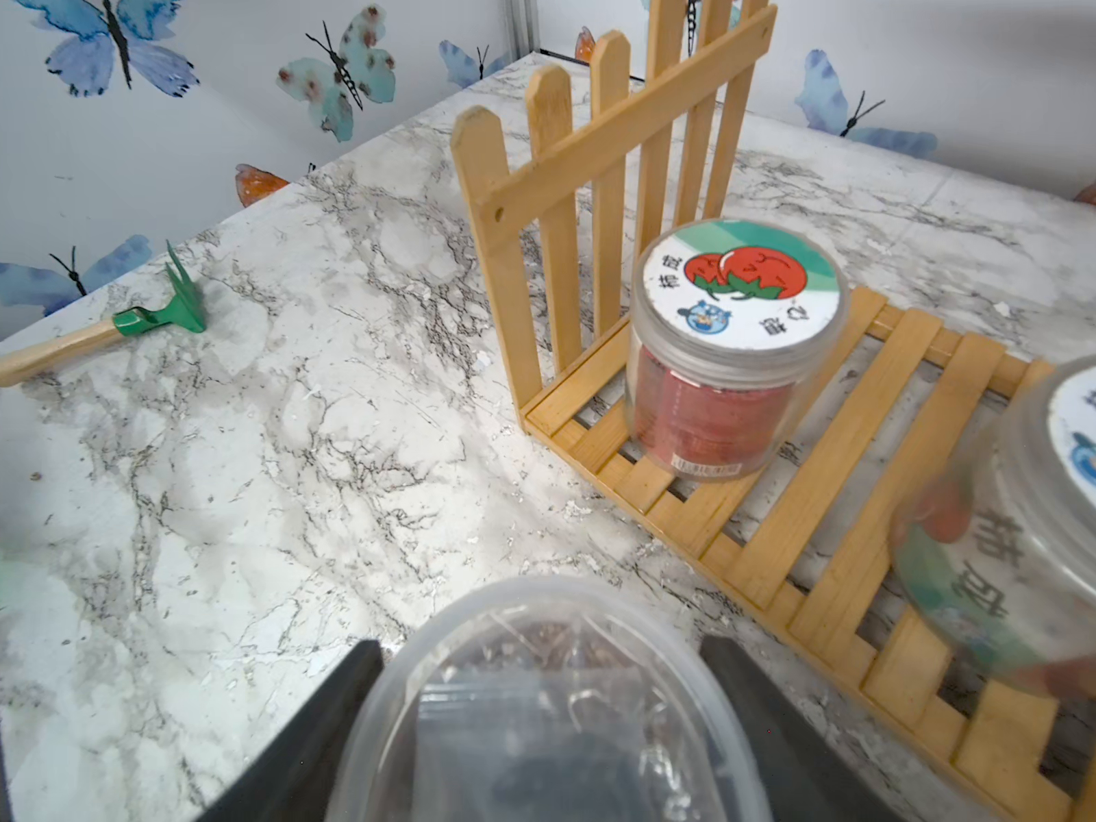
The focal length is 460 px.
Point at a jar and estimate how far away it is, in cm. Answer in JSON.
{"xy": [741, 295], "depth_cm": 18.3}
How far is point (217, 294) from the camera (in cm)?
40.3
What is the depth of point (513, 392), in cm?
26.1
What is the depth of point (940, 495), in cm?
17.9
